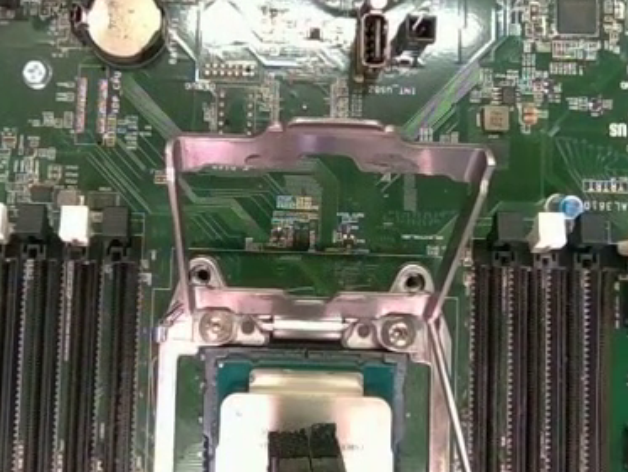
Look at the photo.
Is the camera more than 10 centimetres away from the surface at (29,91)? Write 1 for yes and 0 for no.
Answer:
1
Can you tell how far the surface at (180,107) is from the camera? No need to be exact. Spell it out.
Answer:
Seventeen centimetres
So how far is the surface at (504,159) from the surface at (182,386)? No need to be exact. Spell it out.
Answer:
Ten centimetres
Check: the surface at (504,159) nearer than 40 centimetres to camera? Write 1 for yes and 0 for no.
Answer:
1
Distance, the surface at (554,194) to the surface at (593,51)? No need to be exact. Spell it out.
Answer:
Four centimetres
